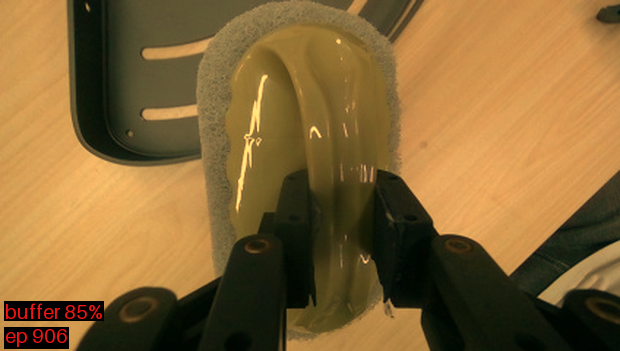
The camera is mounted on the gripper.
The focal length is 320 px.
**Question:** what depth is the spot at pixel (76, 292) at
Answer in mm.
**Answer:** ~231 millimetres.

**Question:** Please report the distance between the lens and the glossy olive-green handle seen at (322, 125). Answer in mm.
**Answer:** ~93 millimetres.

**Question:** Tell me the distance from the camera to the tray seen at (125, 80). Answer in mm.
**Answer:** ~210 millimetres.

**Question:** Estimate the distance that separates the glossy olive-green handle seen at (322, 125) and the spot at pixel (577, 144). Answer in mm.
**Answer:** ~296 millimetres.

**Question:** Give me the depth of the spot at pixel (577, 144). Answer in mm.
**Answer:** ~276 millimetres.

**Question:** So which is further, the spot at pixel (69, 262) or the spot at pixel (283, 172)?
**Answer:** The spot at pixel (69, 262).

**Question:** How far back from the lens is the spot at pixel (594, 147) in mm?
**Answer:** ~279 millimetres.

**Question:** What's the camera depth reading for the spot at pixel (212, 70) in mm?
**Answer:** ~108 millimetres.

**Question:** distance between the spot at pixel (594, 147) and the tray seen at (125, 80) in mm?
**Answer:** ~384 millimetres.

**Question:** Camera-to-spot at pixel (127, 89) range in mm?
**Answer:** ~211 millimetres.

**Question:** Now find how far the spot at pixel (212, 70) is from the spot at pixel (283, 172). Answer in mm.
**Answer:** ~42 millimetres.

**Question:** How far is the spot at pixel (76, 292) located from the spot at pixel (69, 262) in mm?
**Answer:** ~23 millimetres.

